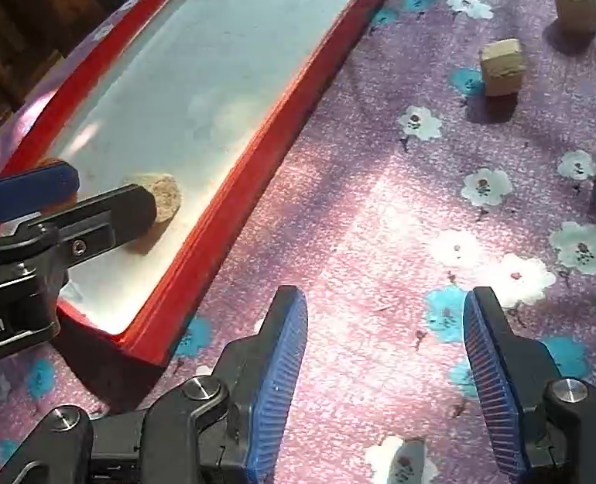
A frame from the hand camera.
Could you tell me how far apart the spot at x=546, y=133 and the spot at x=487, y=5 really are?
10.1 cm.

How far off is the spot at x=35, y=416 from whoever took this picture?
20.8 cm.

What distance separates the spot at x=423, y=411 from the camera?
15.5 cm.

